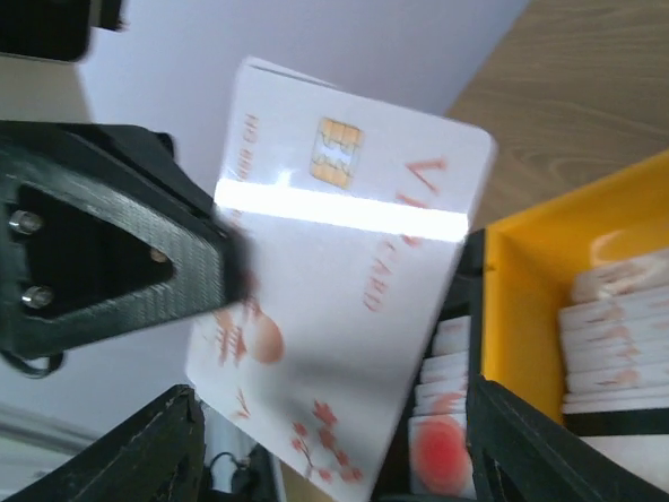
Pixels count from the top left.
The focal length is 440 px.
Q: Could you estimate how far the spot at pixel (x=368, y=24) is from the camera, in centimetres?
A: 56.0 centimetres.
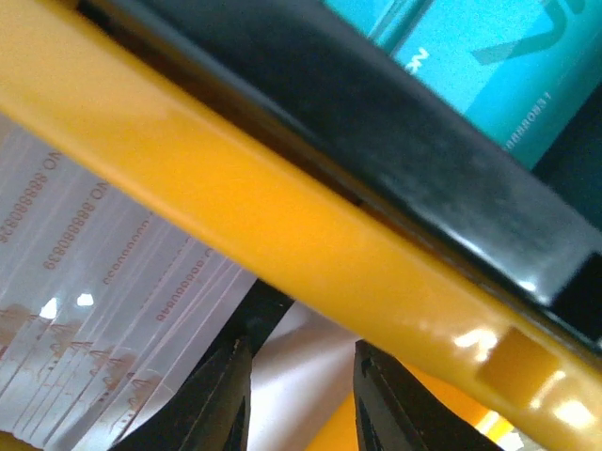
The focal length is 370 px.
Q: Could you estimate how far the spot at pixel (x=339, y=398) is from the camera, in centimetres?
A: 12.1 centimetres.
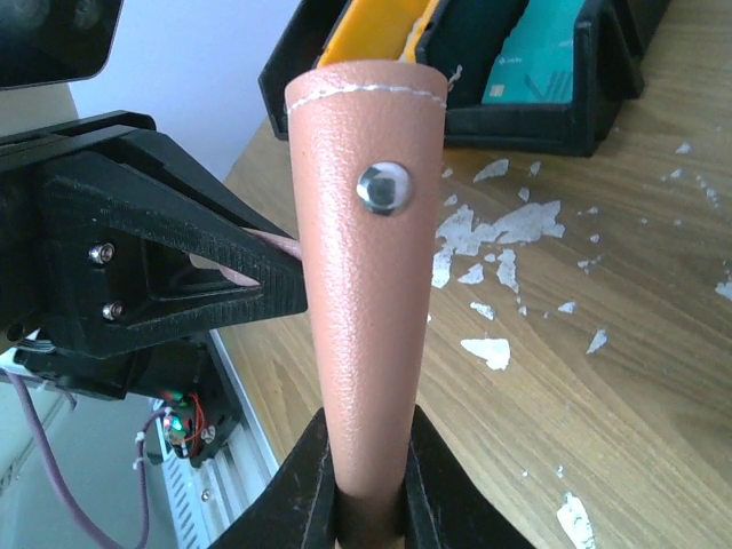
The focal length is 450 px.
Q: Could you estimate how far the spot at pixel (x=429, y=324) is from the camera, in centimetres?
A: 30.0 centimetres.
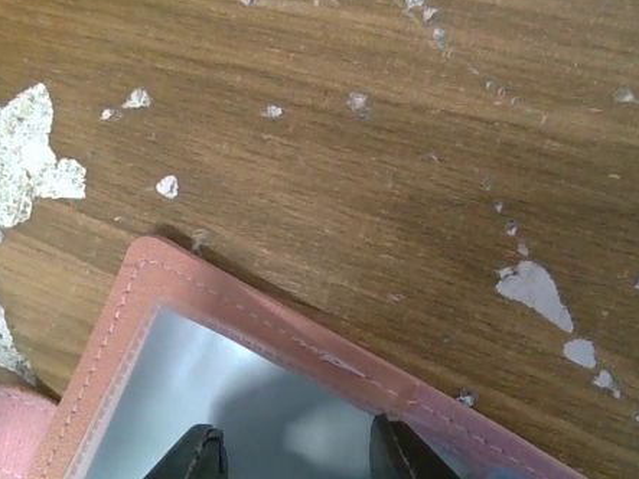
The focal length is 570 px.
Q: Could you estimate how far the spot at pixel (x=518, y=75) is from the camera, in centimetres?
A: 9.3 centimetres.
